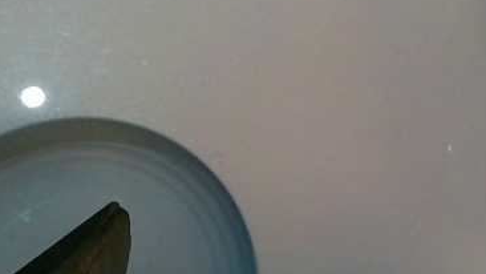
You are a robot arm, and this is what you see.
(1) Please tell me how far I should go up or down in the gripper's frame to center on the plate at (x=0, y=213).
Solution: Down 13.0cm.
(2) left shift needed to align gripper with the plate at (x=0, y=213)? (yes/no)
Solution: yes
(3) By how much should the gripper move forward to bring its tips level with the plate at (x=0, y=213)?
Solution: 15.6cm.
